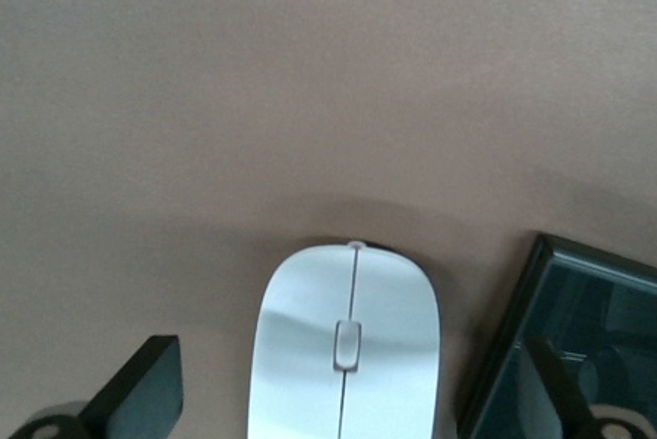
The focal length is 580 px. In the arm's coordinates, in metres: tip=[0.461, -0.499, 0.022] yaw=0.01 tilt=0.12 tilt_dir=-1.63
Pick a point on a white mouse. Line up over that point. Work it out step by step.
White mouse: at (347, 390)
Spot straight below the gripper: (350, 373)
Gap right in the picture ≈ -0.001 m
Gap up in the picture ≈ -0.005 m
Picture right, in the arm's axes = (cos(yaw), sin(yaw)) = (cos(0.01), sin(0.01)) = (1.000, 0.010)
Picture up, in the arm's axes = (-sin(yaw), cos(yaw)) = (-0.010, 1.000)
Move = gap right × picture right + gap up × picture up = -0.001 × (1.000, 0.010) + (-0.005) × (-0.010, 1.000) = (-0.001, -0.005) m
New position = tip + move = (0.461, -0.499) + (-0.001, -0.005) = (0.460, -0.504) m
Length of the move = √((-0.001)² + (-0.005)²) = 0.005 m
Already lined up (within 0.02 m)? 0.005 < 0.02, so yes
